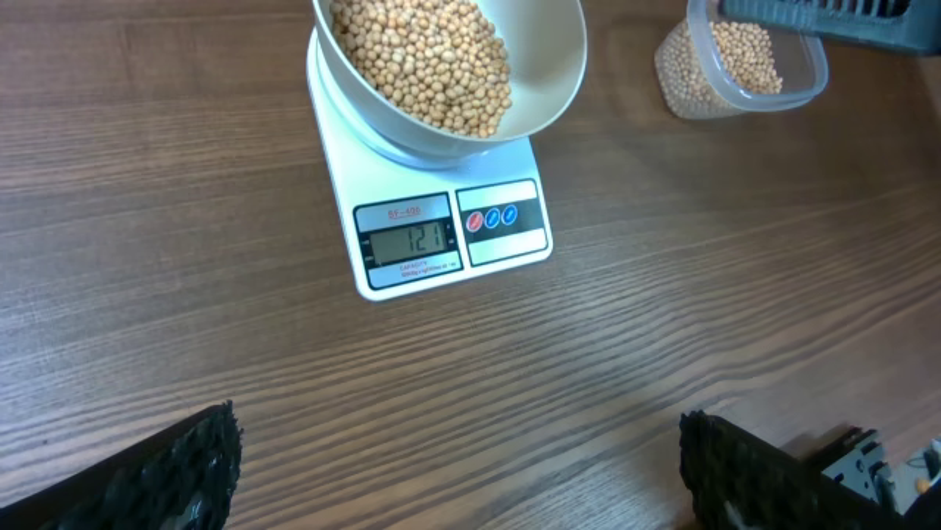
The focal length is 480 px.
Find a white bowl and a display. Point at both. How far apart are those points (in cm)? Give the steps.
White bowl: pixel (540, 24), depth ≈ 32.1 cm
Display: pixel (413, 242), depth ≈ 31.7 cm
Offset across the image ≈ 17.0 cm
Depth offset = 32.1 − 31.7 = 0.4 cm
Straight-line distance = √(offset across the image² + depth offset²) = √(17.0² + 0.4²) = 17.0 cm
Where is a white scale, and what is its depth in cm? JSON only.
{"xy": [446, 221], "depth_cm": 32.8}
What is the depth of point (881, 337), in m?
0.54
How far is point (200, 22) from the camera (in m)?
0.30
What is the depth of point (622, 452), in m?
0.38
